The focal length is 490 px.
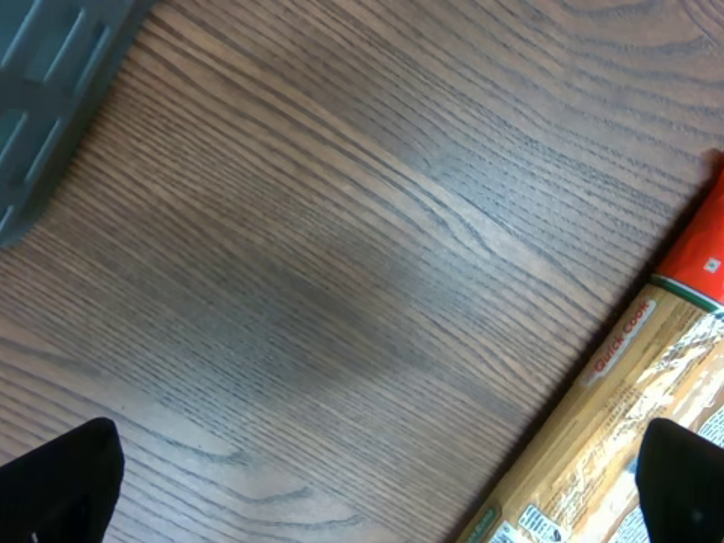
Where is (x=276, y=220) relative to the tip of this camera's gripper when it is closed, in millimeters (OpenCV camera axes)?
(-41, -57, 133)

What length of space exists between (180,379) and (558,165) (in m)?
0.208

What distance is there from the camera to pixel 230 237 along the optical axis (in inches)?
9.01

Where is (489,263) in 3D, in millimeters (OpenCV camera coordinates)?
(61, -4, 234)

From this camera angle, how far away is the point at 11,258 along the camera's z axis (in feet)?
0.745

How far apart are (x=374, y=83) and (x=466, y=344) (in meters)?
0.131

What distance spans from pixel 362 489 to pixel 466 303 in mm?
109

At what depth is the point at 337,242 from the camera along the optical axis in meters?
0.231

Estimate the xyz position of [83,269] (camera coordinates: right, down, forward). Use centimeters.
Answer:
(-12.9, -0.1, 22.9)

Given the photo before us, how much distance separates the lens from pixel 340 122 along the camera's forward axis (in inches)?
8.79

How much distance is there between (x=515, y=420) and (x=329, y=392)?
95 mm

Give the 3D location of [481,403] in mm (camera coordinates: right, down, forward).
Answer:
(60, 66, 244)

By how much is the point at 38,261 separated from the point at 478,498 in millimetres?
244

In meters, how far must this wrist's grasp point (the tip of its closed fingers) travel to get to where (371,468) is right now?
0.166

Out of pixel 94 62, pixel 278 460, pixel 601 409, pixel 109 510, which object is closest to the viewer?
pixel 109 510

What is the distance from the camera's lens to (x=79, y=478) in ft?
0.263

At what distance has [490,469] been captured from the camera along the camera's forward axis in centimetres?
25.0

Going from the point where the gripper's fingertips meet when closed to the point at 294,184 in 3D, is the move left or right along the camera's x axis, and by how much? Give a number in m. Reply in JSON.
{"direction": "left", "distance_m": 0.032}

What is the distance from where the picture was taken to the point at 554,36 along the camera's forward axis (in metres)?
0.220

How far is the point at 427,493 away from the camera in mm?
250

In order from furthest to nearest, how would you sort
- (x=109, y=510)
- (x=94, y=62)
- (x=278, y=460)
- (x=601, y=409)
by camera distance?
1. (x=278, y=460)
2. (x=601, y=409)
3. (x=94, y=62)
4. (x=109, y=510)

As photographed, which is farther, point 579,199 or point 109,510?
point 579,199

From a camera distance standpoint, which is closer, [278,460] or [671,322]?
[671,322]

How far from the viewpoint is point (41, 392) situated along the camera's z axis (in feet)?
0.775

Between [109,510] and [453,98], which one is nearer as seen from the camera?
[109,510]

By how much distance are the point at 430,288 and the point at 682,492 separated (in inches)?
6.33

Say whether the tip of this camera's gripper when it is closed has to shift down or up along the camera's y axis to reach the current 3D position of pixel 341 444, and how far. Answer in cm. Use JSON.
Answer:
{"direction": "down", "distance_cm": 5.2}
